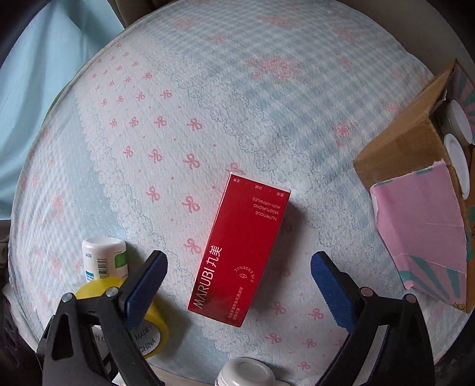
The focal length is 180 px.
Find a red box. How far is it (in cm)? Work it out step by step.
Location: (248, 220)
Edges: (208, 240), (267, 260)
Apparent size = √((267 - 208)² + (260 - 240)²) = 62 px
Physical size ≈ 4.0 cm
Distance = focal length · physical size / apparent size = 180 · 4.0 / 62 = 11.6 cm
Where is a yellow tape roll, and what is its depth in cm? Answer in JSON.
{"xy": [150, 335], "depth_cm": 12.3}
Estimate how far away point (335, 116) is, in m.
0.143
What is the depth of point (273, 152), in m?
0.149
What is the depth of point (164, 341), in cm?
13.1
